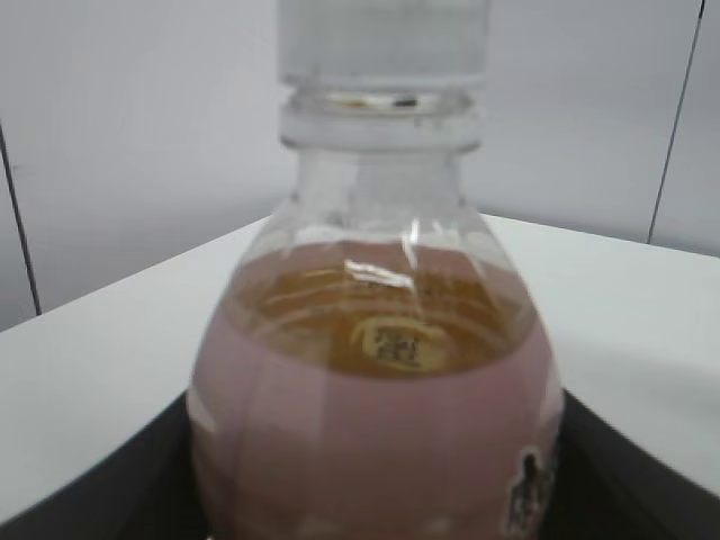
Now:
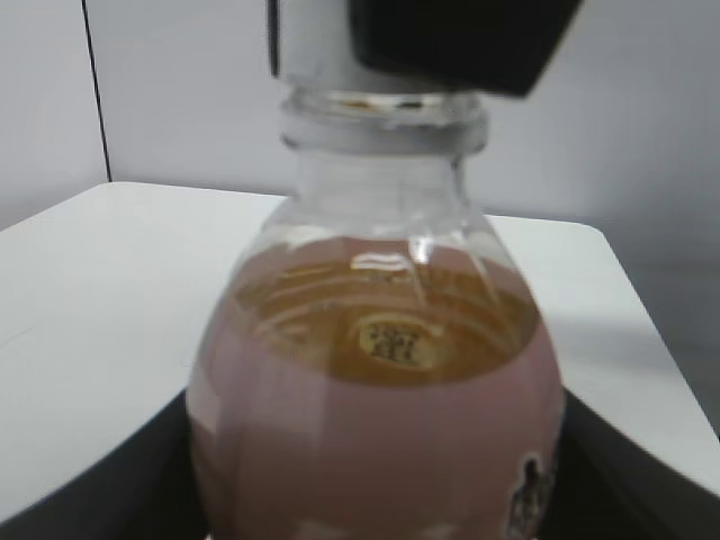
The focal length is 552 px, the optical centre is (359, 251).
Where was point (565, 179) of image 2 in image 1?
out of view
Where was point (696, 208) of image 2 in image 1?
out of view
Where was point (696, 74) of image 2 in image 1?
out of view
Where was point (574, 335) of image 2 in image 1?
out of view
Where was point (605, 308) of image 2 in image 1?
out of view
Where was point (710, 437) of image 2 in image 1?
out of view
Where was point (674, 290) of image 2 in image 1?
out of view
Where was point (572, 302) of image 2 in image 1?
out of view
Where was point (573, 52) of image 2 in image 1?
out of view
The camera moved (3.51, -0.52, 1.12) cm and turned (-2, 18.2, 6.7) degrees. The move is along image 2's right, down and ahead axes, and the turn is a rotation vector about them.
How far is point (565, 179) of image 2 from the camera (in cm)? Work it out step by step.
Match in image 1: out of view, so can't triangulate
Depth by eye ≈ 59.2 cm
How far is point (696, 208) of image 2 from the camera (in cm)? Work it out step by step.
Match in image 1: out of view, so can't triangulate
Depth by eye ≈ 56.7 cm
